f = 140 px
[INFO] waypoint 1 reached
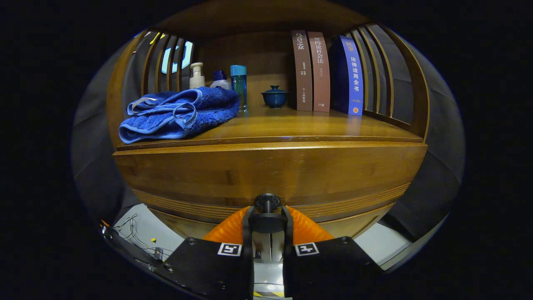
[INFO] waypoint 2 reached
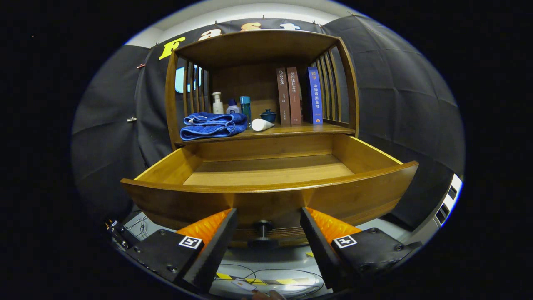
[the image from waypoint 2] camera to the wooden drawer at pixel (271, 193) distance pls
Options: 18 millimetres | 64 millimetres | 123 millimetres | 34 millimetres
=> 123 millimetres
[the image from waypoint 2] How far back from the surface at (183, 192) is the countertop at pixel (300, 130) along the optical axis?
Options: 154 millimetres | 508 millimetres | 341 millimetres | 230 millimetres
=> 230 millimetres
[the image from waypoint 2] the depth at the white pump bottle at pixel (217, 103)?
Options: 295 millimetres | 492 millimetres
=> 492 millimetres
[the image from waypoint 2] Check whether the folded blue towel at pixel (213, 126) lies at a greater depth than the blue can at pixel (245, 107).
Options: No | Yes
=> No
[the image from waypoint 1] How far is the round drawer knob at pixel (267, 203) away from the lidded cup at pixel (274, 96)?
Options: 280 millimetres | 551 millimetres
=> 280 millimetres
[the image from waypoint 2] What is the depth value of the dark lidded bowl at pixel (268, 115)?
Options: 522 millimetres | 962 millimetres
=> 522 millimetres
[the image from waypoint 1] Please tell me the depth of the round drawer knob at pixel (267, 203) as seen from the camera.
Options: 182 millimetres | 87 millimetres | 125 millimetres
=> 125 millimetres
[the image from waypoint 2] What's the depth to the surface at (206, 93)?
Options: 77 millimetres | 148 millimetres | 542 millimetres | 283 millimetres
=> 542 millimetres
